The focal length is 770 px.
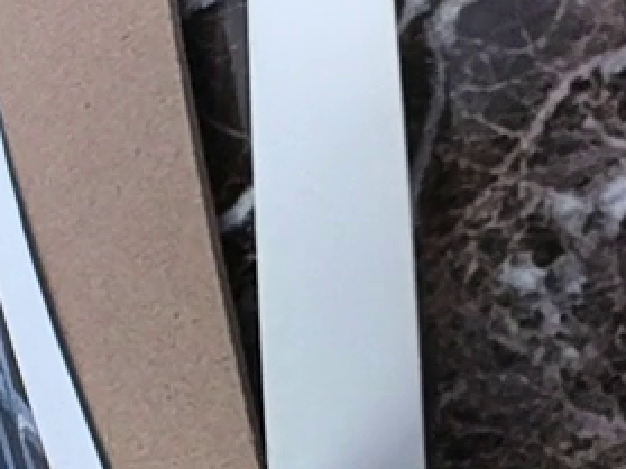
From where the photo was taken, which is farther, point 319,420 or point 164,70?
point 164,70

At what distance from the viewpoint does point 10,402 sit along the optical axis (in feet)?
0.482

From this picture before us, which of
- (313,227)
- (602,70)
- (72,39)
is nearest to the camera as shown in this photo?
(602,70)

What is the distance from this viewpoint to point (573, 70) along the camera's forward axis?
0.298ft

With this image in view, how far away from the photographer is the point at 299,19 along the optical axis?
115 millimetres

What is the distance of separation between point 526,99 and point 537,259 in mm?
20

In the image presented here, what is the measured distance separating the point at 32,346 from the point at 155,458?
0.129 feet

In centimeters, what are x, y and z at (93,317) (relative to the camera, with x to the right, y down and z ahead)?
(-3.9, 1.5, 13.3)

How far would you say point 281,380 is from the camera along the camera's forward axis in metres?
0.109

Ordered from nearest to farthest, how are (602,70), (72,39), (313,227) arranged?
(602,70) < (313,227) < (72,39)

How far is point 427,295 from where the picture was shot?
0.100 meters

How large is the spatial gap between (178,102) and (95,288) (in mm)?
36

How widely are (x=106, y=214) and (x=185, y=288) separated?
2.4cm

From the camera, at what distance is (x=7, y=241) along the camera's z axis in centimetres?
15.0

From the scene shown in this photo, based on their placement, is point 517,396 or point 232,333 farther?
point 232,333

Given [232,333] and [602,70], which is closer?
[602,70]

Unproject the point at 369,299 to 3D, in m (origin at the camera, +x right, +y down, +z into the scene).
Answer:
(0.008, 0.009, 0.104)

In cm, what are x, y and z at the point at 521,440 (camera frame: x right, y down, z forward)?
(2.6, 2.6, 9.1)

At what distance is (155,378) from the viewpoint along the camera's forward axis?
12.2cm

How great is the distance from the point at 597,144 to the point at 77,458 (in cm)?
10.4

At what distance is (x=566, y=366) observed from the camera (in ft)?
0.291

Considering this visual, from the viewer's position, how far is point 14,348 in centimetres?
14.7

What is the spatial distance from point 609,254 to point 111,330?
8.4 centimetres
